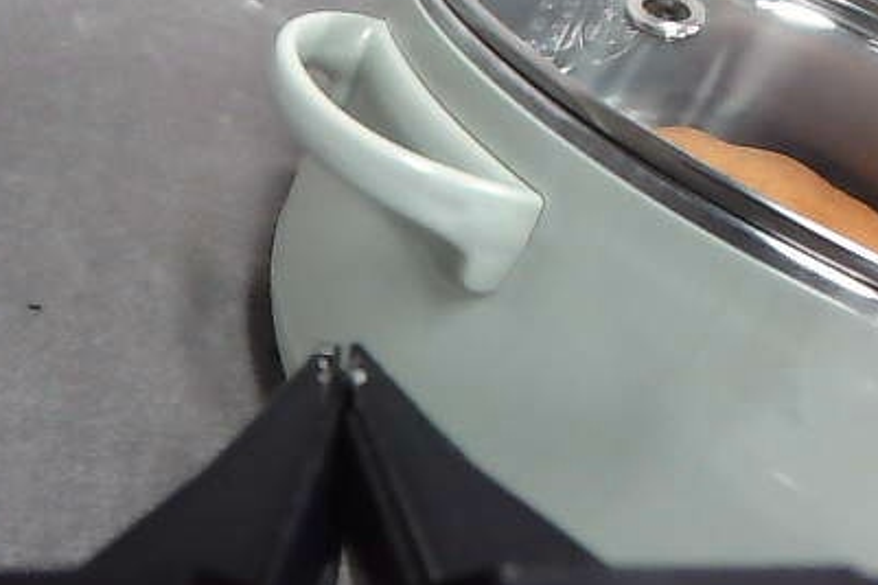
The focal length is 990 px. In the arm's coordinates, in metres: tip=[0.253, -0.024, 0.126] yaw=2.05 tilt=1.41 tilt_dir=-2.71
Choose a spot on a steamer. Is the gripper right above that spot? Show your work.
Steamer: pixel (609, 351)
Where the gripper would land: below the picture
Gap right in the picture: about 0.061 m
Gap up in the picture: about 0.048 m
Picture right, in the arm's axes = (cos(yaw), sin(yaw)) = (cos(2.05), sin(2.05)) = (-0.461, 0.887)
Picture up, in the arm's axes = (-sin(yaw), cos(yaw)) = (-0.887, -0.461)
Move = gap right * picture right + gap up * picture up = 0.061 * (-0.461, 0.887) + 0.048 * (-0.887, -0.461) = (-0.071, 0.032) m
Target = tip + move = (0.253, -0.024) + (-0.071, 0.032) = (0.182, 0.008) m
Distance to move = sqrt((-0.071)^2 + 0.032^2) = 0.078 m
Lined up (within 0.02 m)? 0.078 >= 0.02, so no
